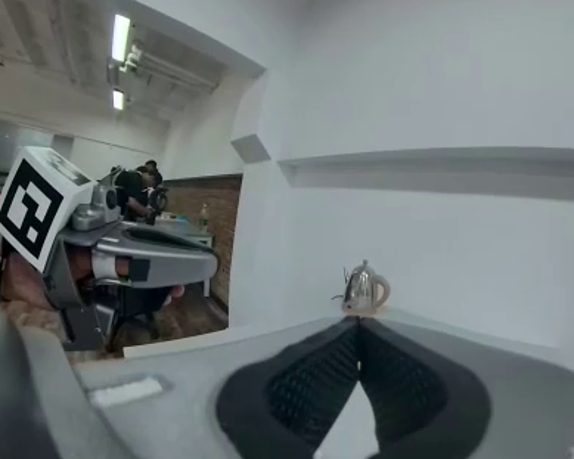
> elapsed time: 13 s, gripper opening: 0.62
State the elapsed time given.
13 s
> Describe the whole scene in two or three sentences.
A gripper with dark, textured fingers points toward a shiny metal kettle with a light handle, set against a white wall. On the left is another grey gripper device with a black-and-white marker cube on it. Behind it, a person in dark clothing is in a room with a brick wall and bright ceiling lights.
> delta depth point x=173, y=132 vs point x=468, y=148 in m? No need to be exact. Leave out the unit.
4.19
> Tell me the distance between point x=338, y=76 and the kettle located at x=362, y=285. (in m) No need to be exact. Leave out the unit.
1.04
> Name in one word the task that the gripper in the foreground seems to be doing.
Reaching
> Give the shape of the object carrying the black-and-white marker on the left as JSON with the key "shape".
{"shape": "cube"}
